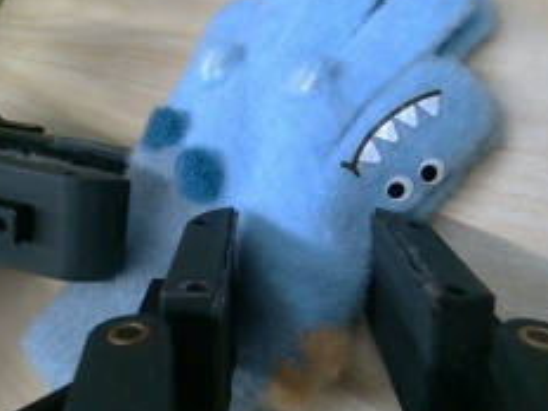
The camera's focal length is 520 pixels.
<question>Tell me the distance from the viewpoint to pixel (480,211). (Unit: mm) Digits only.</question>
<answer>107</answer>
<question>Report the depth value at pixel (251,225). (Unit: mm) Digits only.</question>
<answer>114</answer>
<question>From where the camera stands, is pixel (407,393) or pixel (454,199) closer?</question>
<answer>pixel (407,393)</answer>
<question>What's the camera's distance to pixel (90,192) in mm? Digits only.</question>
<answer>106</answer>
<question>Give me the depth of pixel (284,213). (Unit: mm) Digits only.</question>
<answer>111</answer>
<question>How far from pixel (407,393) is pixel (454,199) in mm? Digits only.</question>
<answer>49</answer>
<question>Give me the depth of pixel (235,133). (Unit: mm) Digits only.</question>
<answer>128</answer>
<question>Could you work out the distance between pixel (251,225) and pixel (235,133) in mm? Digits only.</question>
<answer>27</answer>
